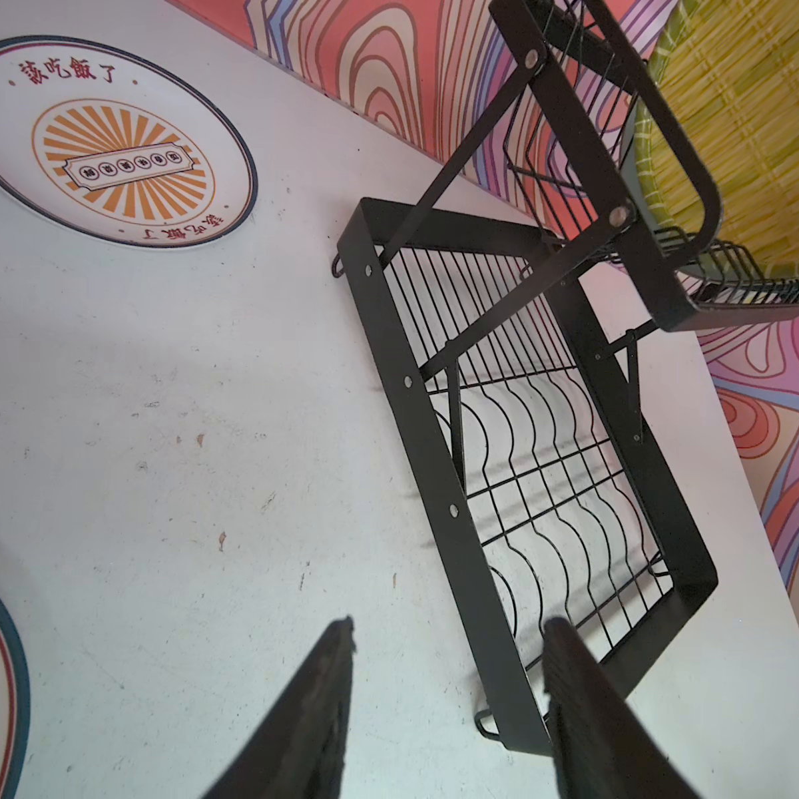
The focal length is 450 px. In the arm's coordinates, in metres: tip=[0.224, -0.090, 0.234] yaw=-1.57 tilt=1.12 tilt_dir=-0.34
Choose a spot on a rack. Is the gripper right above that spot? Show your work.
Rack: pixel (432, 450)
Where the gripper would land: (217, 673)
Error right in the image: about 0.102 m
Error up in the image: about 0.130 m
Image right, in the arm's axes = (cos(yaw), sin(yaw)) = (cos(-1.57), sin(-1.57)) = (0.001, -1.000)
Image up, in the arm's axes = (-sin(yaw), cos(yaw)) = (1.000, 0.001)
Move = error right * image right + error up * image up = 0.102 * (0.001, -1.000) + 0.130 * (1.000, 0.001) = (0.130, -0.102) m
New position = tip + move = (0.224, -0.090) + (0.130, -0.102) = (0.354, -0.192) m
Distance to move = sqrt(0.130^2 + (-0.102)^2) = 0.165 m
Lined up (within 0.02 m)? 0.165 >= 0.02, so no
